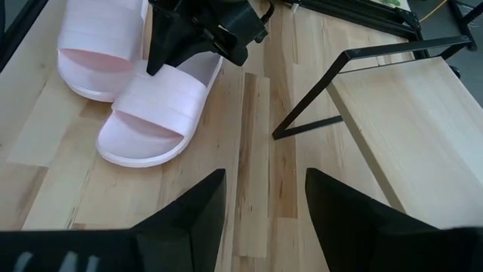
Input: To bring the pink strap at pixel column 163, row 98 and the gripper together by moving only the gripper, which way should it go in the camera view: right or left?
Output: Left
Input: To move the pink slide at pixel column 148, row 129 farther from the frame's centre, would a right or left pan of the camera help?
Output: Right
